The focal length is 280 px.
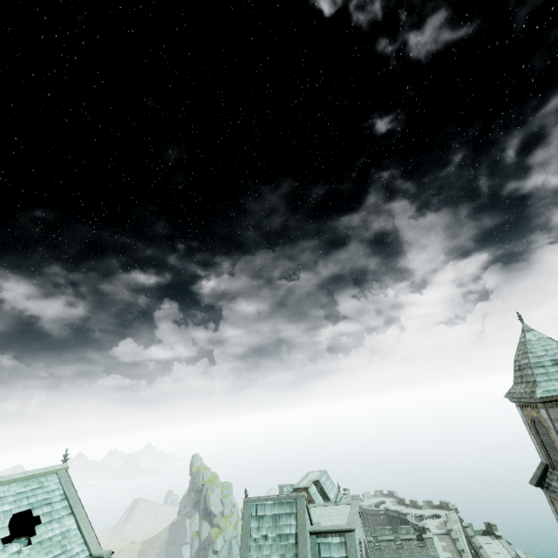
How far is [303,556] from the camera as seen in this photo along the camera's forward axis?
20453 millimetres

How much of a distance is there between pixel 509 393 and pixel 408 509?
57.6 m

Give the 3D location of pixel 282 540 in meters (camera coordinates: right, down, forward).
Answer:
(0.31, 20.31, 21.70)

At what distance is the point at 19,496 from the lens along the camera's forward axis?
19.8 meters

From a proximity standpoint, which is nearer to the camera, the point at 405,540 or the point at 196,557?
the point at 405,540

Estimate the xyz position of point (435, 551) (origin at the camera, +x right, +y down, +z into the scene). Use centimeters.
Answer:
(2007, 3494, 3578)

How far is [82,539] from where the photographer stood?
66.4ft

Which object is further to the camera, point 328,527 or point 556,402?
point 328,527

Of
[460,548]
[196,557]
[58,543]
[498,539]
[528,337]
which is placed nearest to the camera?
[58,543]

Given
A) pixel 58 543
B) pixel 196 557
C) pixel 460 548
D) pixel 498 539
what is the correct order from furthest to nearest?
pixel 196 557
pixel 460 548
pixel 498 539
pixel 58 543

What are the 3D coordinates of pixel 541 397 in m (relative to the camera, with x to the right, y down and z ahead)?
(18.81, 8.46, 19.97)

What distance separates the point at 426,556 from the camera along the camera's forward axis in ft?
118

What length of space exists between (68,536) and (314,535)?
18.0 m

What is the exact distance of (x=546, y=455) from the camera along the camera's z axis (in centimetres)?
2148

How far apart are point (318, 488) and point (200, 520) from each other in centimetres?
5514

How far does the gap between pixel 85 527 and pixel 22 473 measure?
6.28m

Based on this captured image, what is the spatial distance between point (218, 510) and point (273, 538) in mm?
69113

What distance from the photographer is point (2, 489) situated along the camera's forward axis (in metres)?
19.4

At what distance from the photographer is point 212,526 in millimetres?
73938

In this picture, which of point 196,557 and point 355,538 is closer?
point 355,538

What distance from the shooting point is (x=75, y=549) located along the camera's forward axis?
19.4 m

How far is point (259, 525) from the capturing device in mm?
22859

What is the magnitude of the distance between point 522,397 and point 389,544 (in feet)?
101
